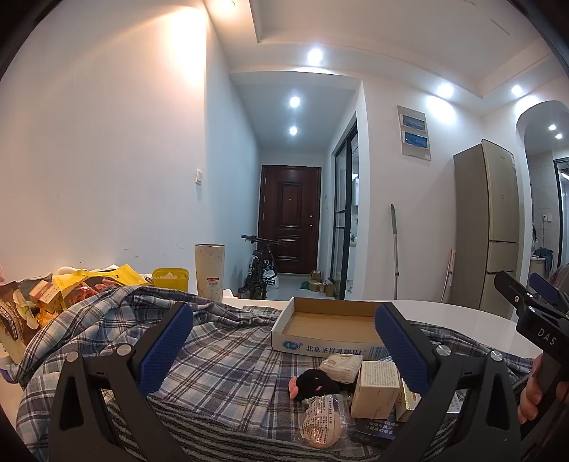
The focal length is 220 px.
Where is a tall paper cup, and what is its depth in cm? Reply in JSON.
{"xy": [210, 255], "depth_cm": 51.9}
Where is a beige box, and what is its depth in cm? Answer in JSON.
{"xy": [378, 385], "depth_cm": 16.3}
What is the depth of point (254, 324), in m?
0.453
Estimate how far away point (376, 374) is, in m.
0.181
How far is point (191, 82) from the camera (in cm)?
99.0
